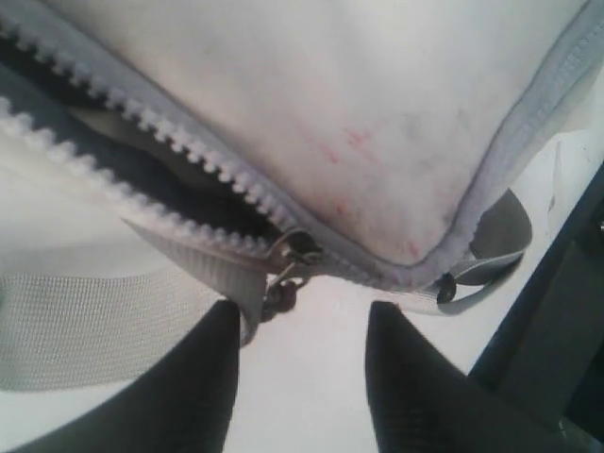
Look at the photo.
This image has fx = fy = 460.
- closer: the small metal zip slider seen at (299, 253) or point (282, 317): The small metal zip slider seen at (299, 253)
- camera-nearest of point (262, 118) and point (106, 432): Point (106, 432)
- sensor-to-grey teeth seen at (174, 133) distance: 0.097m
